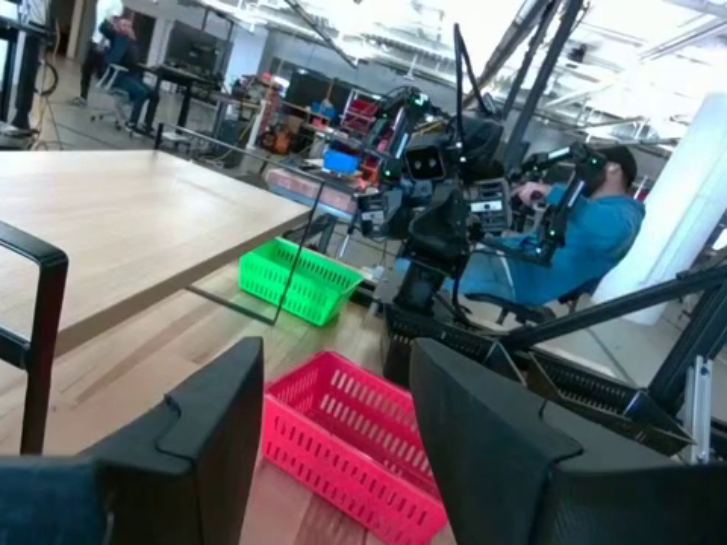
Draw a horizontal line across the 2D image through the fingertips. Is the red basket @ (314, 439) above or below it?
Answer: below
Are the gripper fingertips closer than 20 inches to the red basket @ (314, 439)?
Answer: yes
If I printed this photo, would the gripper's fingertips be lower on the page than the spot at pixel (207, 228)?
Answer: yes
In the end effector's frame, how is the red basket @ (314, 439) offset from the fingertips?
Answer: 0.1 inches to the left, 6.4 inches down, 7.0 inches forward
